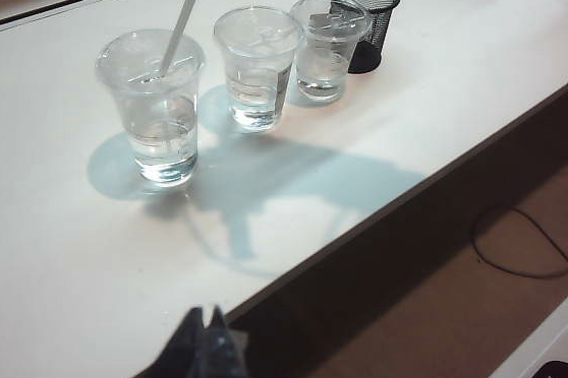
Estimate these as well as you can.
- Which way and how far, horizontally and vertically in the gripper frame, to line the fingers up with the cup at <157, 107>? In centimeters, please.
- 7.6 centimeters left and 9.0 centimeters down.
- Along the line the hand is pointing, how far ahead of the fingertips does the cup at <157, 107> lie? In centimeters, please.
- Roughly 30.2 centimeters.
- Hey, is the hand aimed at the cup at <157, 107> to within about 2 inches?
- No.
